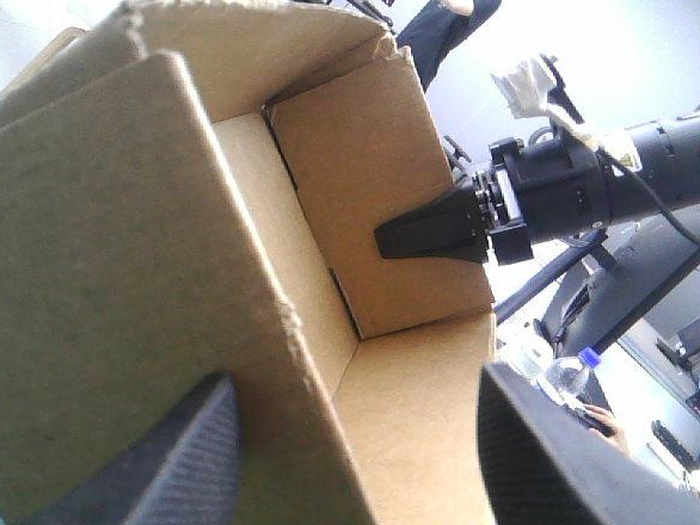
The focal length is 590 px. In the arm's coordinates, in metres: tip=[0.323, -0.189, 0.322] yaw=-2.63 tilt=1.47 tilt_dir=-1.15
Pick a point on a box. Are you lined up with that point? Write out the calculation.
Box: at (357, 155)
Where the gripper would land if lowered straight down: (340, 429)
Gap right in the picture ≈ 0.021 m
Gap up in the picture ≈ 0.238 m
Picture right, in the arm's axes = (cos(yaw), sin(yaw)) = (cos(-2.63), sin(-2.63)) = (-0.872, -0.490)
Picture up, in the arm's axes = (-sin(yaw), cos(yaw)) = (0.490, -0.872)
Move = gap right × picture right + gap up × picture up = 0.021 × (-0.872, -0.490) + 0.238 × (0.490, -0.872) = (0.098, -0.218) m
Goal = tip + move = (0.323, -0.189) + (0.098, -0.218) = (0.421, -0.407) m
Length of the move = √(0.098² + (-0.218)²) = 0.239 m
Lined up (within 0.02 m)? 0.239 ≥ 0.02, so no
